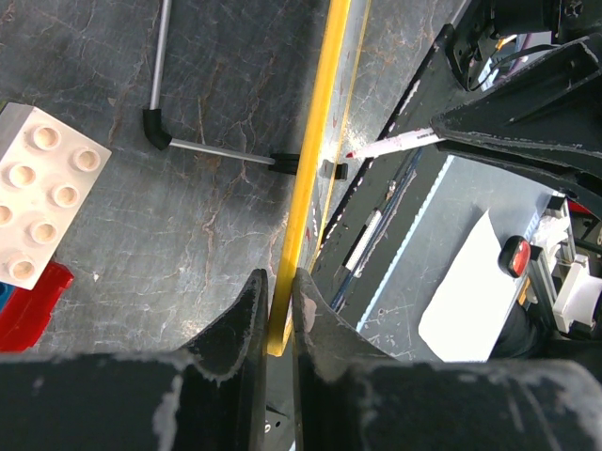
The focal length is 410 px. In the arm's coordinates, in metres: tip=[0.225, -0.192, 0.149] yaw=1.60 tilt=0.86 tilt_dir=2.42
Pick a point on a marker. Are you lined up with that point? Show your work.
Marker: pixel (420, 136)
Going straight down, the gripper lands at: (139, 204)
Offset right in the picture ≈ 0.130 m
Offset up in the picture ≈ 0.041 m
Picture right, in the arm's axes = (cos(yaw), sin(yaw)) = (cos(1.60), sin(1.60)) = (-0.029, 1.000)
Picture up, in the arm's axes = (-sin(yaw), cos(yaw)) = (-1.000, -0.029)
Move = offset right * picture right + offset up * picture up = 0.130 * (-0.029, 1.000) + 0.041 * (-1.000, -0.029) = (-0.045, 0.129) m
New position = tip + move = (0.225, -0.192) + (-0.045, 0.129) = (0.180, -0.063) m
Length of the move = sqrt((-0.045)^2 + 0.129^2) = 0.137 m
Lined up (within 0.02 m)? 0.137 >= 0.02, so no
